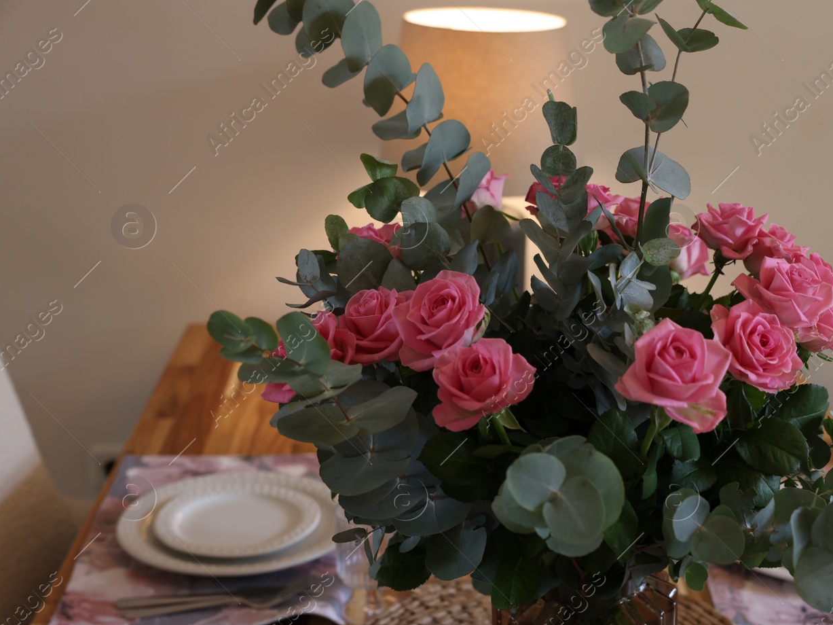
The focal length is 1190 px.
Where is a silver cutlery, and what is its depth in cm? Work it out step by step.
Pixel: (204, 601)
Edge pixels: (115, 608), (307, 586)
Apparent size = sqrt((307 - 115)^2 + (608 - 586)^2) = 193 px
True size: about 22.3 cm
Depth = focal length * true size / apparent size = 1190 * 22.3 / 193 = 137.5 cm
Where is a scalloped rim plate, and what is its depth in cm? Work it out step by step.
Pixel: (250, 565)
Edge pixels: (117, 541), (335, 524)
Apparent size = sqrt((335 - 117)^2 + (541 - 524)^2) = 219 px
True size: about 26.6 cm
Depth = focal length * true size / apparent size = 1190 * 26.6 / 219 = 144.5 cm
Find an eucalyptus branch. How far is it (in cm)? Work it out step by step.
Pixel: (644, 157)
Edge pixels: (638, 244), (642, 43)
Apparent size = sqrt((642 - 638)^2 + (244 - 43)^2) = 201 px
True size: about 16.2 cm
Depth = focal length * true size / apparent size = 1190 * 16.2 / 201 = 95.9 cm
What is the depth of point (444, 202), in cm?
99.2
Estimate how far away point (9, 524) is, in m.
1.65
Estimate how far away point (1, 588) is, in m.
1.59
